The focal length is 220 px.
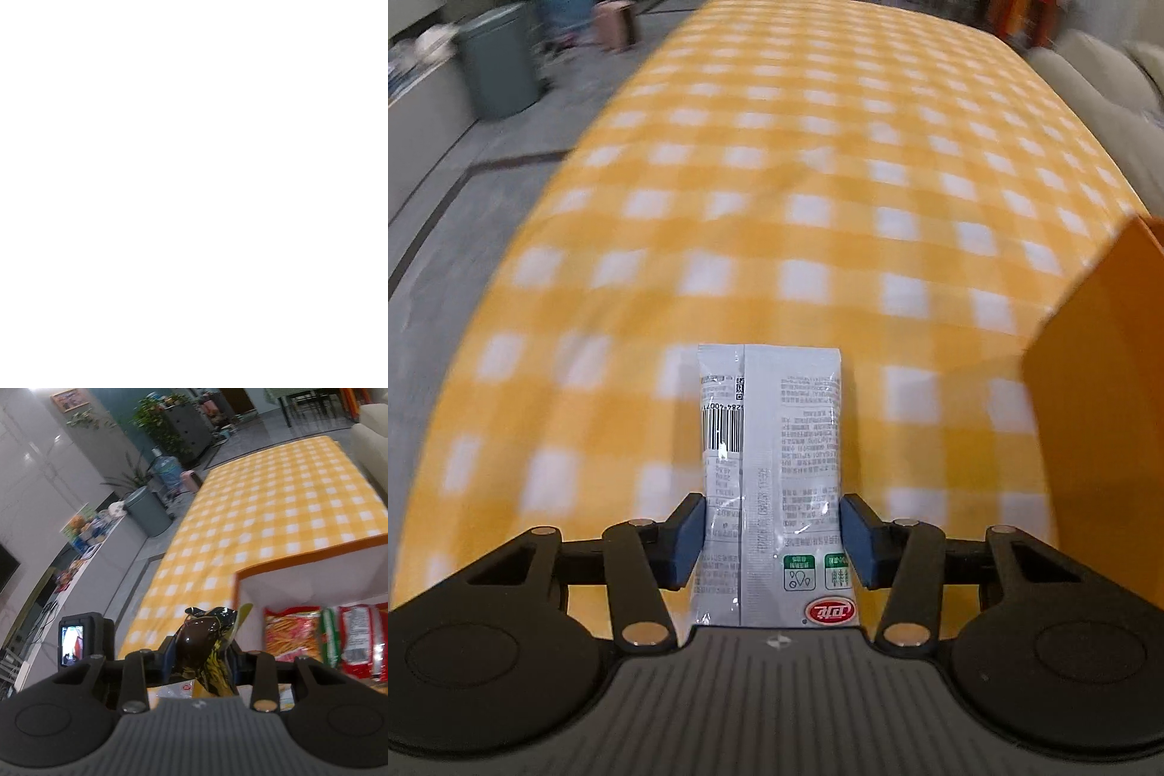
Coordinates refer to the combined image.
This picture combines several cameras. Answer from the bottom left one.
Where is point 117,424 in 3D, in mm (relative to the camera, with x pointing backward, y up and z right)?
(-2017, 1839, -898)

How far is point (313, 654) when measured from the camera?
0.733ft

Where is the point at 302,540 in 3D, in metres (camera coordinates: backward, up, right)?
(-0.383, 0.079, 0.204)

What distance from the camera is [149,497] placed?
5.494 feet

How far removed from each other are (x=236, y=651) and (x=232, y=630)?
0.060ft

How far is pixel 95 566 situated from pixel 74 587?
22.5 centimetres

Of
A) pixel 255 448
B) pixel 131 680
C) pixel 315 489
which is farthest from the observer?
pixel 255 448

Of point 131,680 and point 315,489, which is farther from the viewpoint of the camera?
point 315,489

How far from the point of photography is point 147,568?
1.56 m

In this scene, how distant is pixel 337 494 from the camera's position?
411 millimetres

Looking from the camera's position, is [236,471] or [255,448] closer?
[236,471]

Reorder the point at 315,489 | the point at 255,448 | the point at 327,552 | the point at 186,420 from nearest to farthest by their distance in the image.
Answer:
the point at 327,552
the point at 315,489
the point at 255,448
the point at 186,420

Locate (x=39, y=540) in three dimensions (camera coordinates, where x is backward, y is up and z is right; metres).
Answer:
(-1.351, 0.312, -1.148)

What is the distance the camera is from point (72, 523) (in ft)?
5.05

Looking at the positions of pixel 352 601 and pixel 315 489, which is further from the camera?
pixel 315 489

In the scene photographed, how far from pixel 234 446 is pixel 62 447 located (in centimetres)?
225.6

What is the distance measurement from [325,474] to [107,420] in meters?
2.47

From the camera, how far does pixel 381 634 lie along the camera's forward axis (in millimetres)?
178

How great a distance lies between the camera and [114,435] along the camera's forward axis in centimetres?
198.1

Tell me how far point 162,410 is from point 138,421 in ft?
1.45

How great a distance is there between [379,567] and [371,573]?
0.52 inches

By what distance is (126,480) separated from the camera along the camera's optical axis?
6.845 ft

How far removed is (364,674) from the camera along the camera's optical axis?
0.17 m
